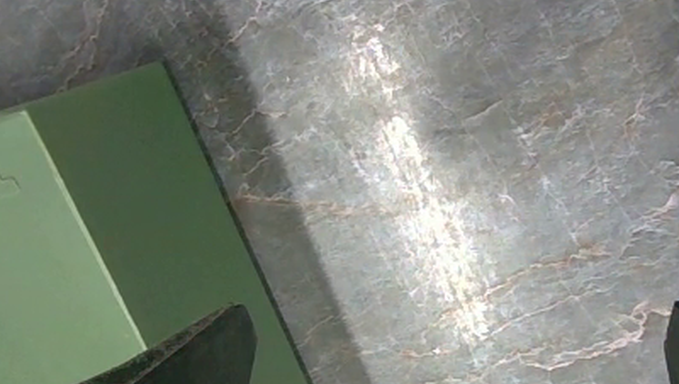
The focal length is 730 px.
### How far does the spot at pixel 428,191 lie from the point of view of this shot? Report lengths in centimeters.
21.2 centimeters

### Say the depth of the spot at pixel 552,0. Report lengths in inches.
7.2 inches

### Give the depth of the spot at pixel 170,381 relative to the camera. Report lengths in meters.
0.112 meters

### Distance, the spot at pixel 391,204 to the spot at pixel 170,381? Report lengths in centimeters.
11.6 centimeters

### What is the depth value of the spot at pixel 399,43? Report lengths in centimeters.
20.0 centimeters

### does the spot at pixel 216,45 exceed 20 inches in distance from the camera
no

